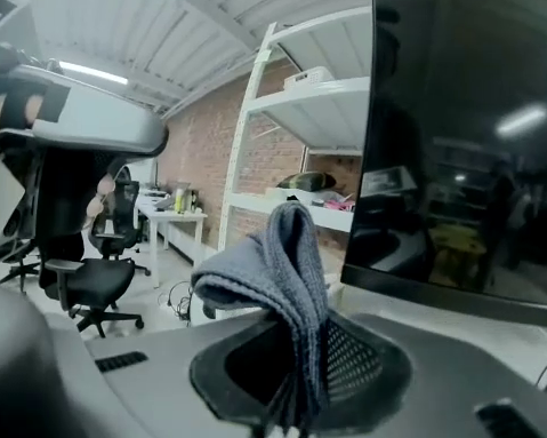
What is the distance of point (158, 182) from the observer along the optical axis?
353.2cm

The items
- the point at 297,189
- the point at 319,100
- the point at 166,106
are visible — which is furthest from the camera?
the point at 166,106

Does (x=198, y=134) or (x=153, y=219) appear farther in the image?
(x=198, y=134)

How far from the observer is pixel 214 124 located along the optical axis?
2.148 m

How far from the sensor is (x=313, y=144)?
105.7 centimetres

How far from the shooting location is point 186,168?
257.5 centimetres

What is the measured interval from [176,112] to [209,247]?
10.110 feet

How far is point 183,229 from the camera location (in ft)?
8.134

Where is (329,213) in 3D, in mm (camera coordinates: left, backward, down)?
(-154, -460, -16)

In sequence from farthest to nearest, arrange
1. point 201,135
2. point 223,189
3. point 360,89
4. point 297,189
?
1. point 201,135
2. point 223,189
3. point 297,189
4. point 360,89

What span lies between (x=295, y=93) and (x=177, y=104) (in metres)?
3.505

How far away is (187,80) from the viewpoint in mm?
2534

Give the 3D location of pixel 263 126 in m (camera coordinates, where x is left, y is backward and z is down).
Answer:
(0.119, -1.571, -0.889)

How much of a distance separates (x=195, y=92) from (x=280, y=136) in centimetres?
207.4

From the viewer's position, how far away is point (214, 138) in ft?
6.940

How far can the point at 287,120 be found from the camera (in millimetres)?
774

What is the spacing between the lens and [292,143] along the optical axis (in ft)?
4.396

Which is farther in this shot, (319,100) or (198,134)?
(198,134)

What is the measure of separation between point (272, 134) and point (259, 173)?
0.370m

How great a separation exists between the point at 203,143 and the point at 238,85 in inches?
35.03

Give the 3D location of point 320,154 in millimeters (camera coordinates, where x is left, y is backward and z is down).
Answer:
(-322, -1152, -458)

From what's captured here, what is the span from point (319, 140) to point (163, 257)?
2.583 meters

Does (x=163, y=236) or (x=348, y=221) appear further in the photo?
(x=163, y=236)
